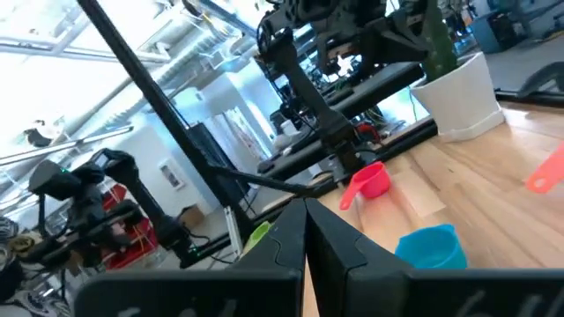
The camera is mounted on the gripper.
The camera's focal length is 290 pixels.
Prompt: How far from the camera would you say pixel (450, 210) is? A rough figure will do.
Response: 16 inches, roughly.

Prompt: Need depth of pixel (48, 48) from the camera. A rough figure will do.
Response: Roughly 146 inches from the viewpoint.

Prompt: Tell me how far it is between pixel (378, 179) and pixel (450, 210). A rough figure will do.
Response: Estimated: 7 inches.

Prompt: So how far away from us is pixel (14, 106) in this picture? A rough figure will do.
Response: The camera is 161 inches from pixel (14, 106).

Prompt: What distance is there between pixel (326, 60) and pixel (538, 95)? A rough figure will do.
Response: About 17 inches, straight-line.

